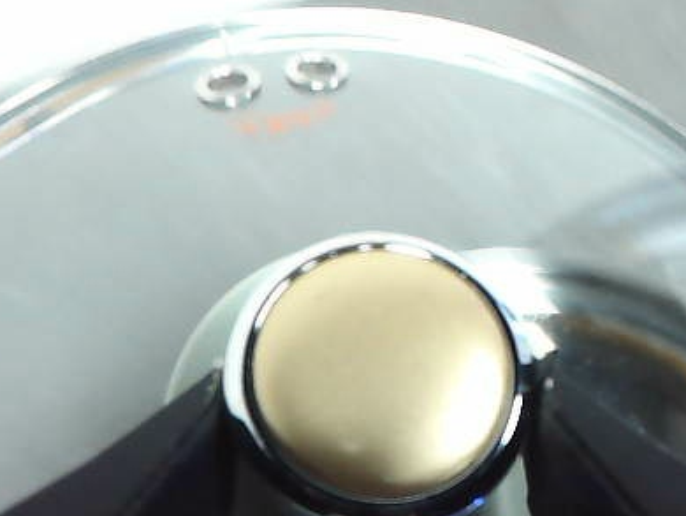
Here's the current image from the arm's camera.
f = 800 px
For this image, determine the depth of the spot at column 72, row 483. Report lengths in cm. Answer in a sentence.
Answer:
The z-distance from the camera to the spot at column 72, row 483 is 9.3cm.
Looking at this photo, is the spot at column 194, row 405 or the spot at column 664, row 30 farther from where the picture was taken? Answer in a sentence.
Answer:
For the spot at column 194, row 405 versus the spot at column 664, row 30, the deeper object is the spot at column 664, row 30.
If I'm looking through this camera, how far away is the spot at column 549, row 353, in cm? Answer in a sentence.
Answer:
The distance between the lens and the spot at column 549, row 353 is 19.4cm.
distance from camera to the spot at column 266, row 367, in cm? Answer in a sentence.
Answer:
The camera sees the spot at column 266, row 367 at a depth of 10.9cm.
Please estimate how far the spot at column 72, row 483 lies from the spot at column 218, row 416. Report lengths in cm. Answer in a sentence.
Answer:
Taking depth into account, the spot at column 72, row 483 and the spot at column 218, row 416 are 2.3cm apart.
